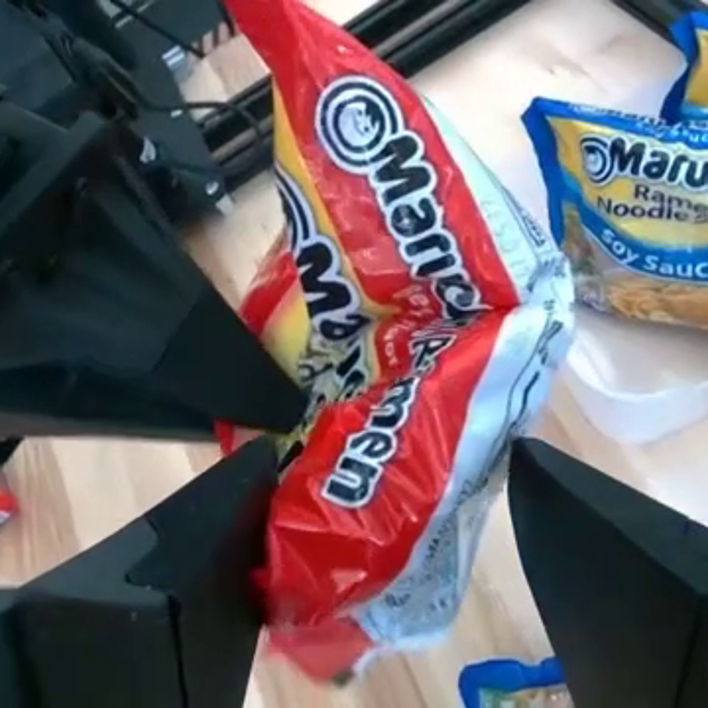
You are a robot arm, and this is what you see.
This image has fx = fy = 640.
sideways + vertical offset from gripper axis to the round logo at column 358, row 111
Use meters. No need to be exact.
0.01m left, 0.06m up

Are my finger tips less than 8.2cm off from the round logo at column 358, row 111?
Yes

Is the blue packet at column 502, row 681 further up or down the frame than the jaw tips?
Down

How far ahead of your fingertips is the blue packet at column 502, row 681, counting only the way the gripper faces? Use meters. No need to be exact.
Roughly 0.11m

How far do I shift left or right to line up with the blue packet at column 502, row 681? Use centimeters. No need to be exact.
6cm right

